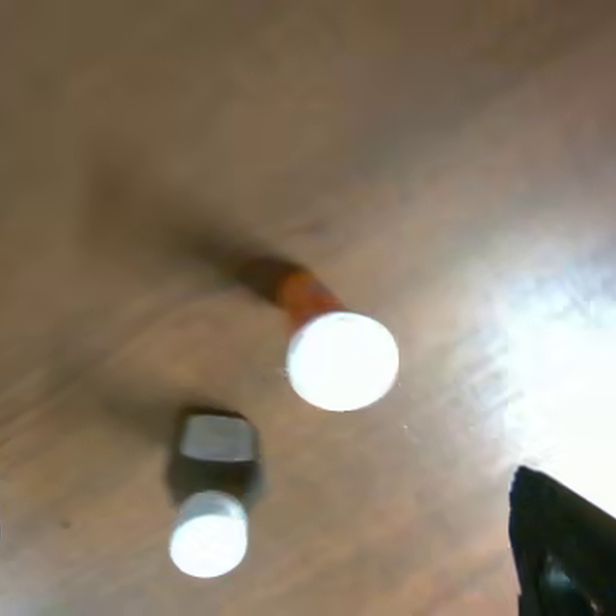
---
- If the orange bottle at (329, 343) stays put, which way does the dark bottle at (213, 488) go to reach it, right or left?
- right
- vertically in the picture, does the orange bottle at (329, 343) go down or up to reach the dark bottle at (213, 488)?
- down
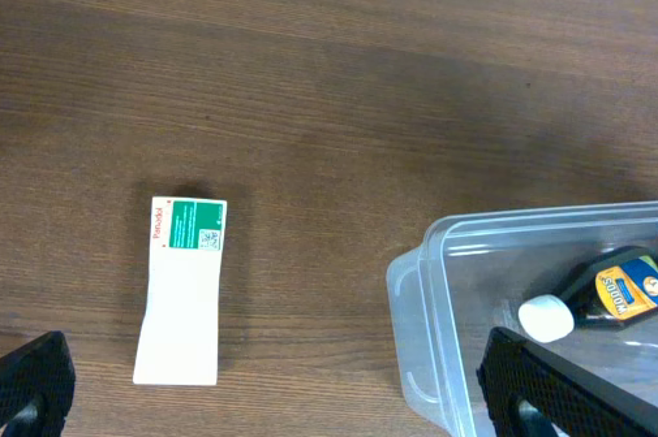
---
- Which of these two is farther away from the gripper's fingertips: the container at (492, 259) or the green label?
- the container
